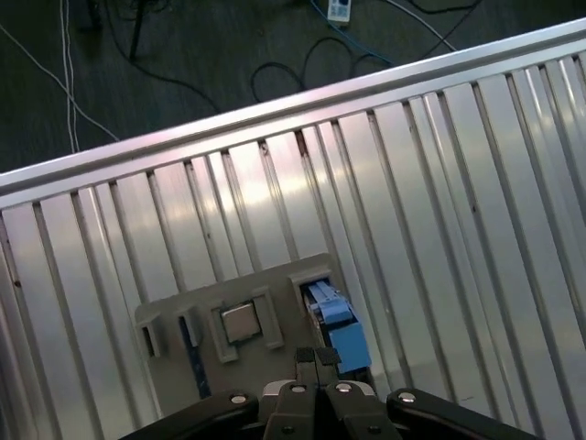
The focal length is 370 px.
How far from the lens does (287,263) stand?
14.62 inches

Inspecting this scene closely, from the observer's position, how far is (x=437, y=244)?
386 mm

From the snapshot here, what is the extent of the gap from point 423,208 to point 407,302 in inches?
3.95

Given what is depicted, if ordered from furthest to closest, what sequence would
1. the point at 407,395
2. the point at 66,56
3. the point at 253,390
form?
1. the point at 66,56
2. the point at 253,390
3. the point at 407,395

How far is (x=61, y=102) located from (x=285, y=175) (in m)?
1.172

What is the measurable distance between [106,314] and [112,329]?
0.63 inches

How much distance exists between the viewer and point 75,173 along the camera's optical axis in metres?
0.376

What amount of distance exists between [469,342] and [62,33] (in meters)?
1.470

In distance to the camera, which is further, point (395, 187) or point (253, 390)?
point (395, 187)

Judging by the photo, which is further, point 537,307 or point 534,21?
point 534,21

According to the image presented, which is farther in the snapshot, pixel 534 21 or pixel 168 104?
pixel 534 21

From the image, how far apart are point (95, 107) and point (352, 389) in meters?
1.351

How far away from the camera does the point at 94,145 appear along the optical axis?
119.5 cm

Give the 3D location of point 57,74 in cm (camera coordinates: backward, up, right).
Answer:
(-120.1, 50.0, -78.2)

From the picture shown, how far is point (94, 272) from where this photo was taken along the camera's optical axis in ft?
1.219

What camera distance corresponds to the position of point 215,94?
3.976 feet

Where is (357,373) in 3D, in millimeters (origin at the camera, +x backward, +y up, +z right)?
(-222, -91, 41)

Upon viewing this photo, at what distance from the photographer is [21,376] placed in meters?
0.363

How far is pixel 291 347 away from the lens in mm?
365

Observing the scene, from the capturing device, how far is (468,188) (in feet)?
1.290

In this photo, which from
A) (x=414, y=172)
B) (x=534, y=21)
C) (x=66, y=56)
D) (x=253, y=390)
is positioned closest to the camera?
(x=253, y=390)

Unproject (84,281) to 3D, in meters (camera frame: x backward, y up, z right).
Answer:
(-0.369, -0.059, -0.211)

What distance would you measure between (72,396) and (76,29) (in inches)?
50.12
